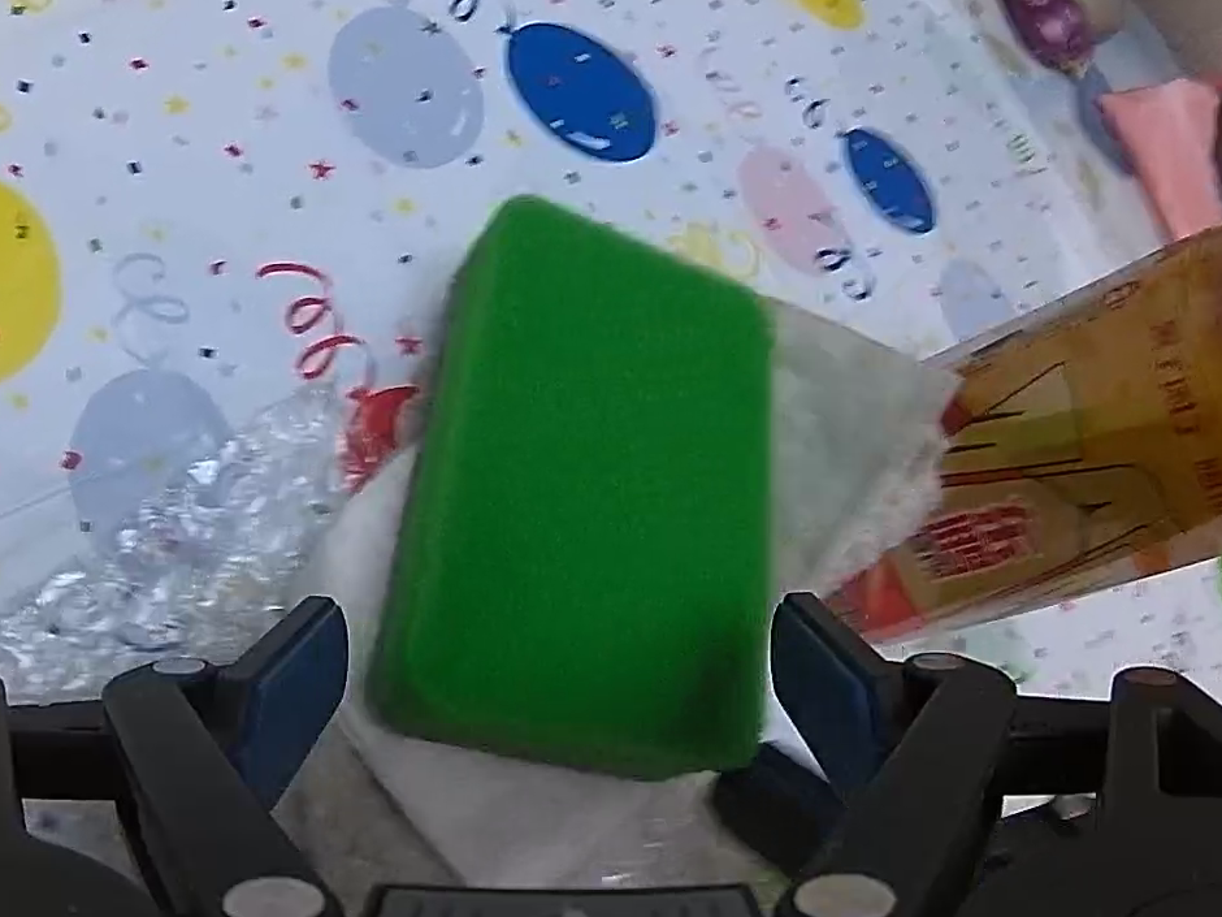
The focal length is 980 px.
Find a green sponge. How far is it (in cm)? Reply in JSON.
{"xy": [581, 582], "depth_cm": 14.3}
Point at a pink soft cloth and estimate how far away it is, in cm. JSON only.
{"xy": [1217, 152], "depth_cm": 46.1}
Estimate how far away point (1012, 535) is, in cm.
18.9
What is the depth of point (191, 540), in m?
0.191
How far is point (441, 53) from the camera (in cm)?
25.9
